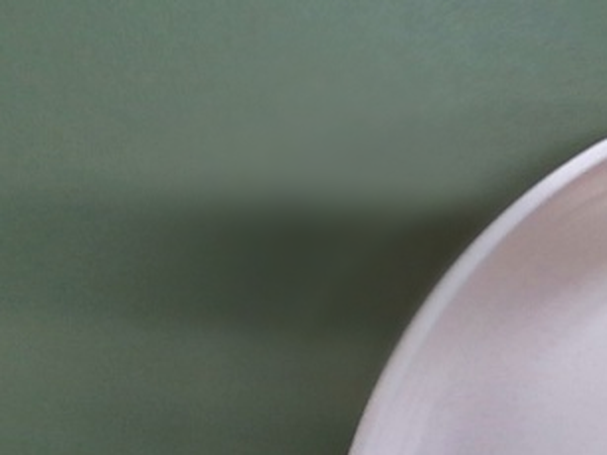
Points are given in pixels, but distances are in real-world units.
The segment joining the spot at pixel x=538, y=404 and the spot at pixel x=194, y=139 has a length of 0.104 m.
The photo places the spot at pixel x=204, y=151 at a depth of 0.187 m.
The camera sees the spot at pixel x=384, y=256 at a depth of 0.186 m.
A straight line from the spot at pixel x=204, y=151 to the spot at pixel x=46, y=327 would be 0.060 m long.
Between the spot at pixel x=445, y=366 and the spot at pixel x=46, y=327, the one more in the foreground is the spot at pixel x=445, y=366.
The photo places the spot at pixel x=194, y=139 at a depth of 0.187 m.
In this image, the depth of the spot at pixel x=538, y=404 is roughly 0.178 m.
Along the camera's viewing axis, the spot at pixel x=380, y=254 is 0.186 m out.
